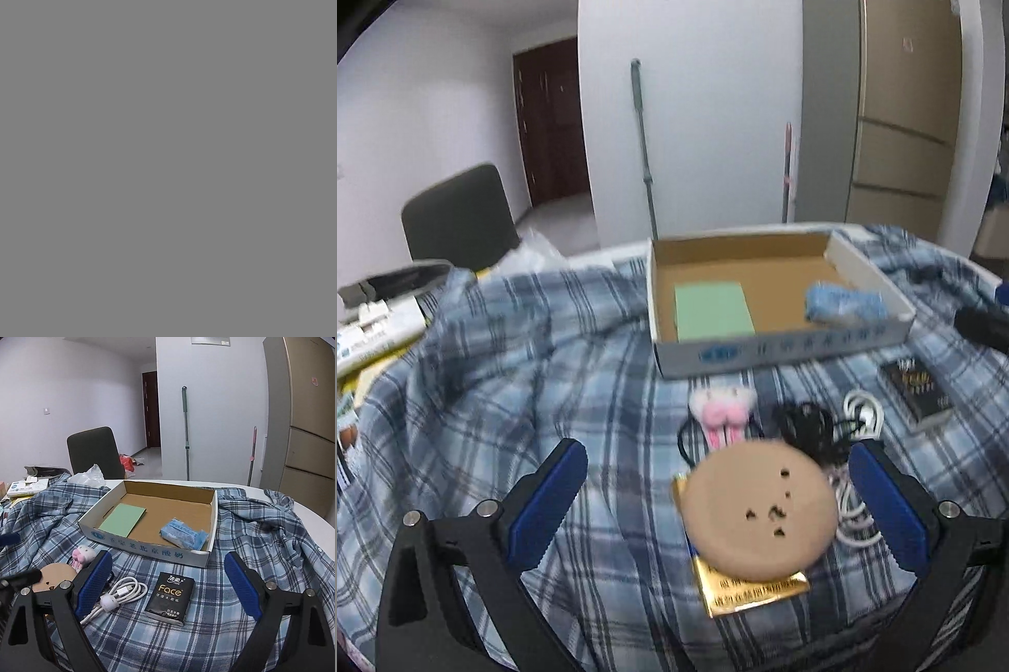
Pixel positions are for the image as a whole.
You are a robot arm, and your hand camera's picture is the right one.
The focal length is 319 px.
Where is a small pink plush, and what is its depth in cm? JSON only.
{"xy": [724, 408], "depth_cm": 20.4}
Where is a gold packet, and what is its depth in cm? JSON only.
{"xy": [749, 589], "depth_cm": 12.2}
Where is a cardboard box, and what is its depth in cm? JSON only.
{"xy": [770, 351], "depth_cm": 25.0}
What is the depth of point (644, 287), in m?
0.344
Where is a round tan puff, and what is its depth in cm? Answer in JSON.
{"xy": [759, 509], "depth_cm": 14.4}
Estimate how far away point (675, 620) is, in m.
0.122
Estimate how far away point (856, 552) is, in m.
0.147
